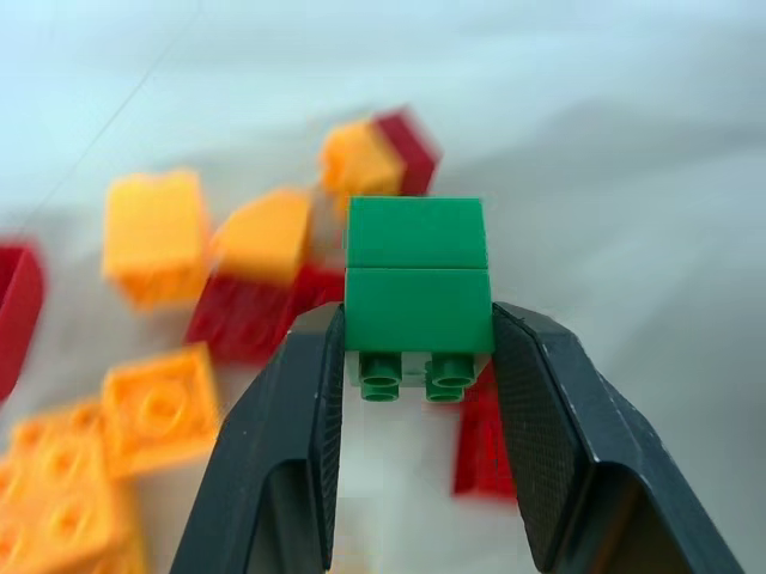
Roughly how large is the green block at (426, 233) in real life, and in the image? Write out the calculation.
True size ≈ 3.0 cm
Edges: (347, 233), (485, 233)
Apparent size = 485 − 347 = 138 px
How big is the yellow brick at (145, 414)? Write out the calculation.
True size ≈ 3.1 cm
Edges: (105, 424), (216, 398)
Apparent size = √((216 − 105)² + (424 − 398)²) = 114 px
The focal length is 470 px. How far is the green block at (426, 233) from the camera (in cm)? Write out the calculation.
Distance from the camera = focal length × true size ÷ apparent size = 470 × 3.0 ÷ 138 = 10.2 cm
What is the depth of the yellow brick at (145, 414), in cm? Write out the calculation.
Distance from the camera = focal length × true size ÷ apparent size = 470 × 3.1 ÷ 114 = 12.8 cm
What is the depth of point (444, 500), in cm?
14.6
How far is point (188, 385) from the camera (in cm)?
14.0
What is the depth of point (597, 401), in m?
0.063
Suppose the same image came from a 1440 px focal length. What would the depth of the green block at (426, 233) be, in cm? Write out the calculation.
Distance from the camera = focal length × true size ÷ apparent size = 1440 × 3.0 ÷ 138 = 31.3 cm
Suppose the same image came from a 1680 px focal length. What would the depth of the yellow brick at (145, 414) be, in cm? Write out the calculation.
Distance from the camera = focal length × true size ÷ apparent size = 1680 × 3.1 ÷ 114 = 45.7 cm
